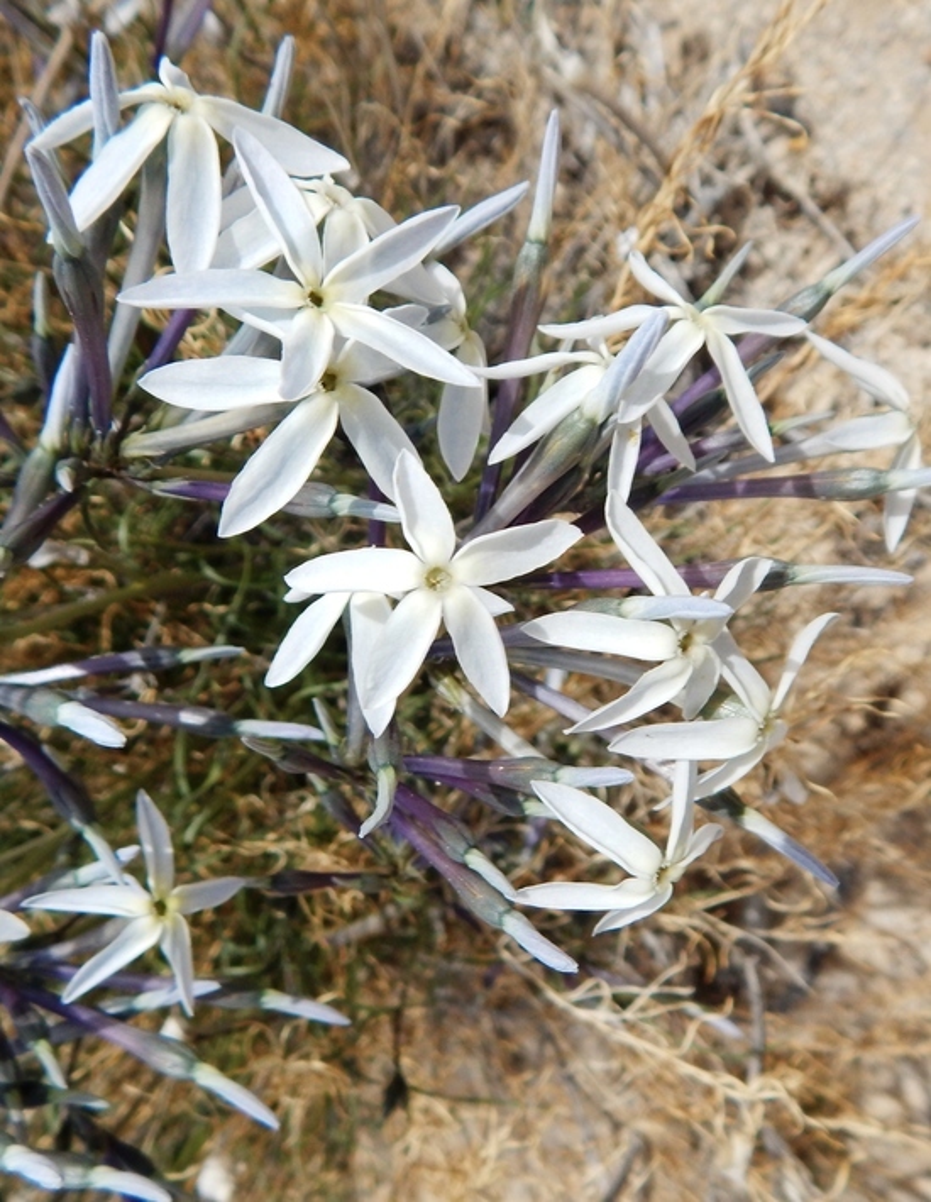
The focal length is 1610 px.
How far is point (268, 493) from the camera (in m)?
0.11
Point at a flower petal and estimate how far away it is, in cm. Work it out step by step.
Location: (215, 290)
Edges: (122, 292), (303, 293)
Size in the image = √((303 − 122)² + (293 − 292)²) = 181 px
True size ≈ 1.2 cm
Depth = focal length × true size / size in the image = 1610 × 1.2 / 181 = 10.7 cm
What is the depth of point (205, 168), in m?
0.12
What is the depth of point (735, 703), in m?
0.12
